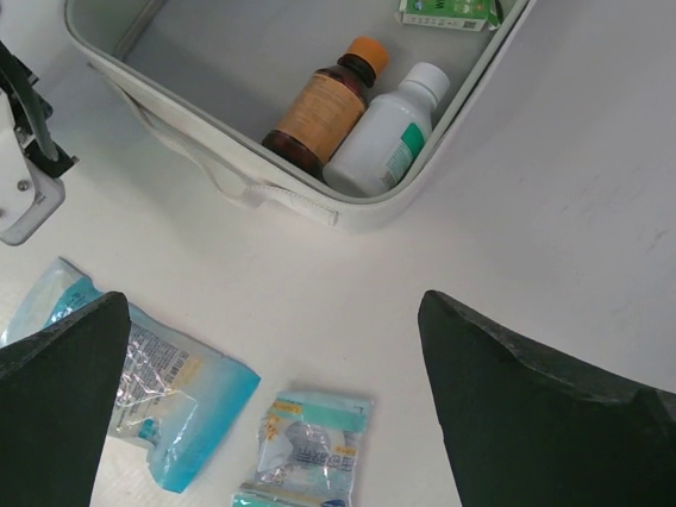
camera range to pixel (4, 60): 241 millimetres
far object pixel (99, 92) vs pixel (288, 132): Pixel (99, 92)
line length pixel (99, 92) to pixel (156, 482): 288 millimetres
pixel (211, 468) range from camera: 336 millimetres
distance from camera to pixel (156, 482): 326 millimetres
